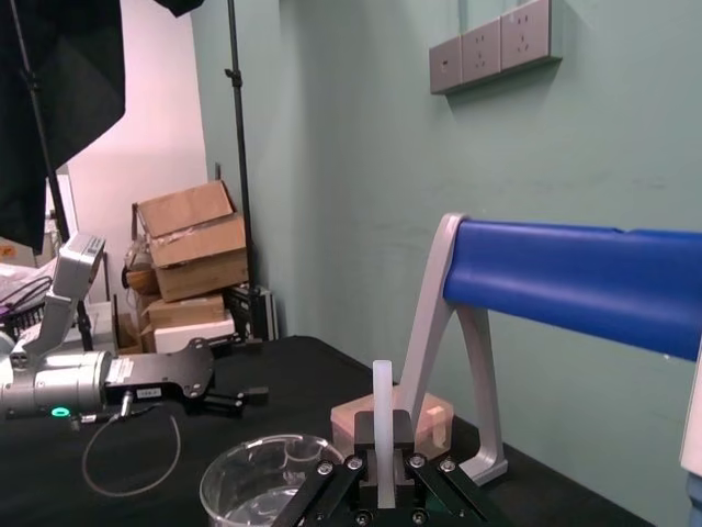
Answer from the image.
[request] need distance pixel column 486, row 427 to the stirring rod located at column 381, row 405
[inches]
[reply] 13.0
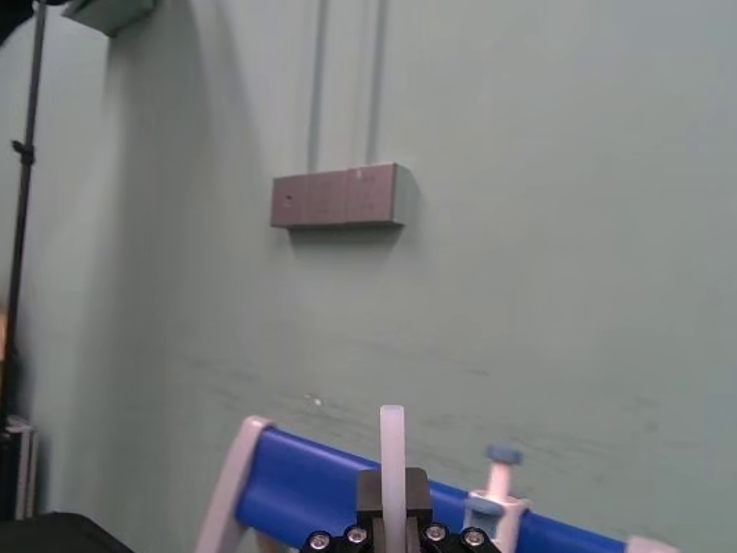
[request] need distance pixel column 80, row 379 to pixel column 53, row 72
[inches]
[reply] 39.7
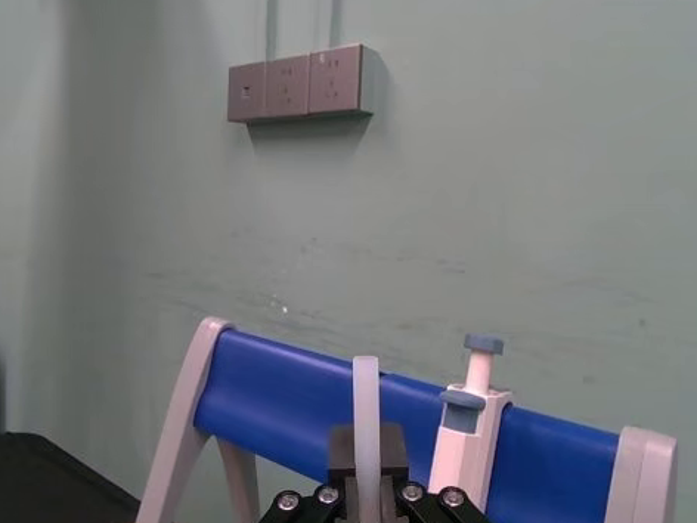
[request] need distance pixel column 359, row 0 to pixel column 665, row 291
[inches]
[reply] 21.0
